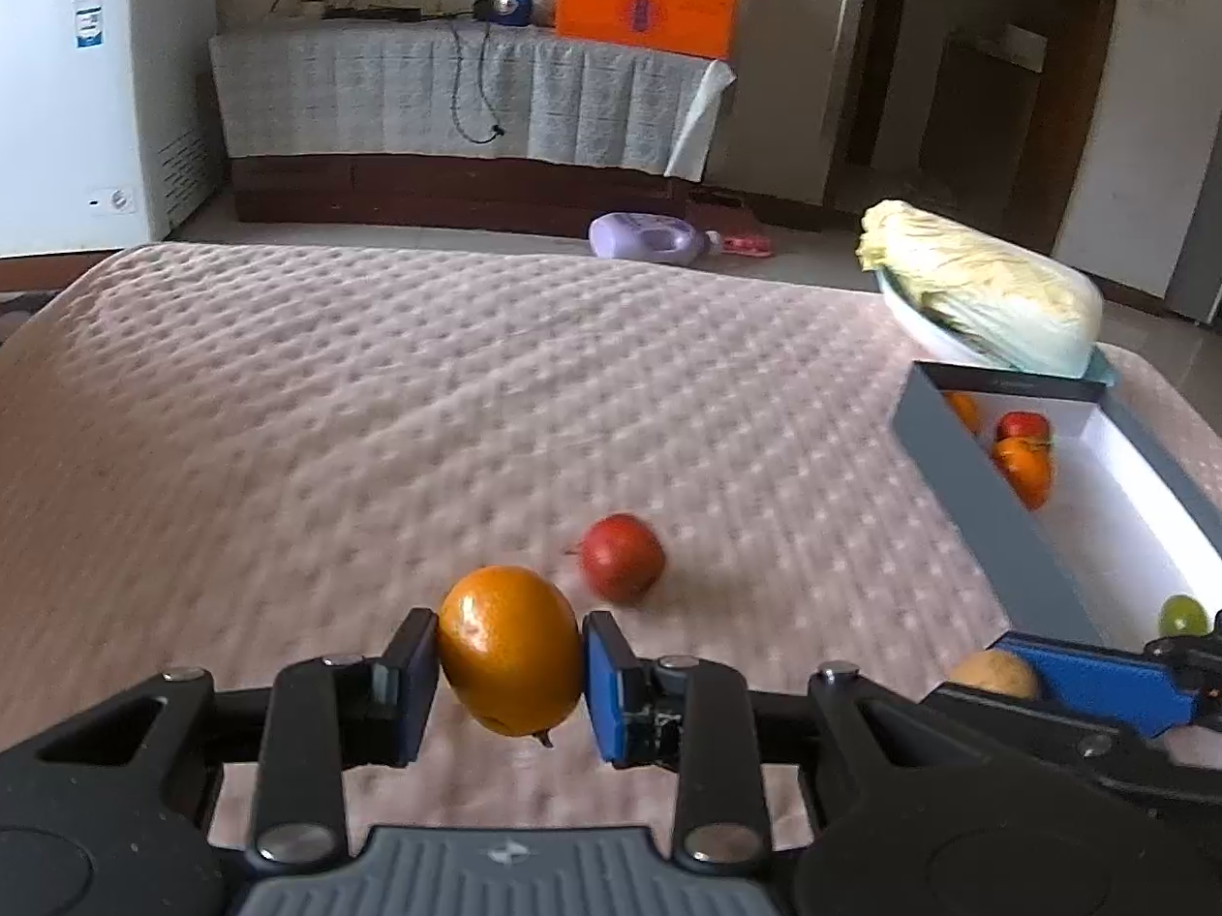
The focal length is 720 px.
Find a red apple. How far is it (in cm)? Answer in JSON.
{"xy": [618, 553], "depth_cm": 24.6}
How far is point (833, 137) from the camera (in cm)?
190.7
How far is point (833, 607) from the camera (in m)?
0.261
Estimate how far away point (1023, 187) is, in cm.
213.6
